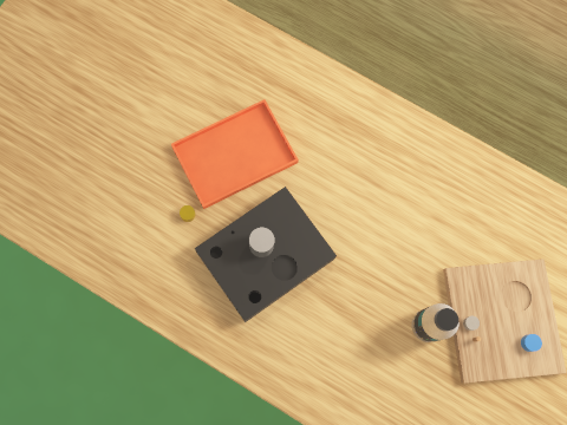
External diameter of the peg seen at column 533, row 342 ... 2.5 centimeters
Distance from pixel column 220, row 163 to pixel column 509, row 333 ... 50.6 centimeters
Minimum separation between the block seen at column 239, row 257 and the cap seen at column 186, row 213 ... 4.5 centimeters
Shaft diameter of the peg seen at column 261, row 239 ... 3.6 centimeters
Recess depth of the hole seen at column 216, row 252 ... 1.4 centimeters
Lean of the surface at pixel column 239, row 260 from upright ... 90°
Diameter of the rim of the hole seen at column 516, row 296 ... 4.6 centimeters
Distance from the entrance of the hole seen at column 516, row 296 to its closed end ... 0.6 centimeters
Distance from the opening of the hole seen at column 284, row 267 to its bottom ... 0.8 centimeters
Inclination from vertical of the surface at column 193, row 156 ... 90°
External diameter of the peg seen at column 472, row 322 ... 2.1 centimeters
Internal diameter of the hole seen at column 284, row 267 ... 3.9 centimeters
